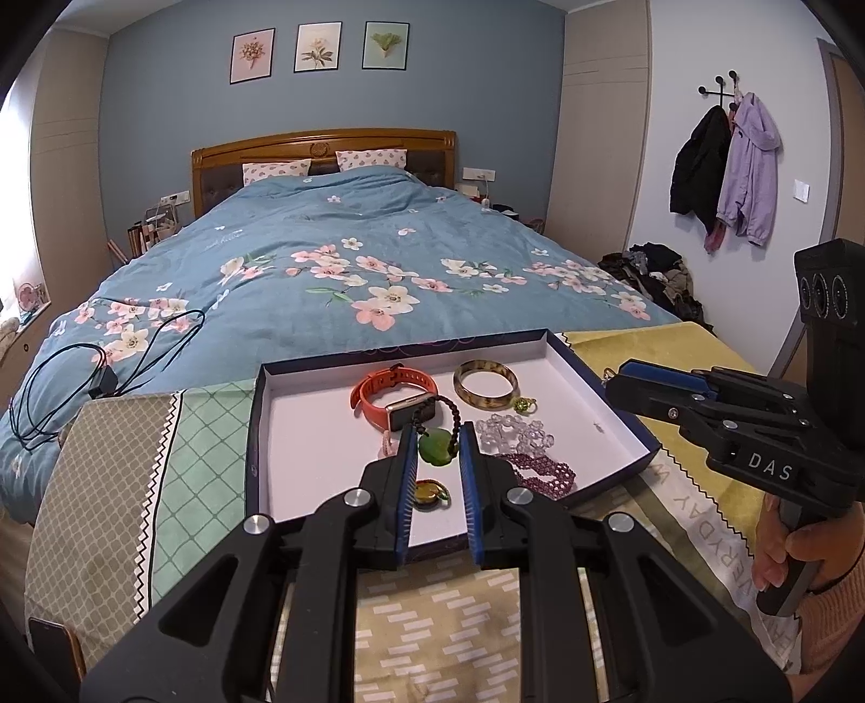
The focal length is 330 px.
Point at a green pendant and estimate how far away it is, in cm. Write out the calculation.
Pixel: (433, 445)
Edge pixels: (433, 429), (437, 466)
Size in pixels = √((437 − 433)² + (466 − 429)²) = 37 px
True size ≈ 1.5 cm
Depth = focal length × true size / size in pixels = 330 × 1.5 / 37 = 13.4 cm
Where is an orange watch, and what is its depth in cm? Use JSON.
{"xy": [394, 416], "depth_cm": 25.0}
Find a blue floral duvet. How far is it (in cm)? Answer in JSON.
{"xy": [367, 257], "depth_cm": 80.0}
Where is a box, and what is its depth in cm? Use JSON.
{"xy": [311, 450], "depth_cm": 23.6}
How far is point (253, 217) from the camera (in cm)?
121.8
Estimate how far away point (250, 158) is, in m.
1.614
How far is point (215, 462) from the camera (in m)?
0.210
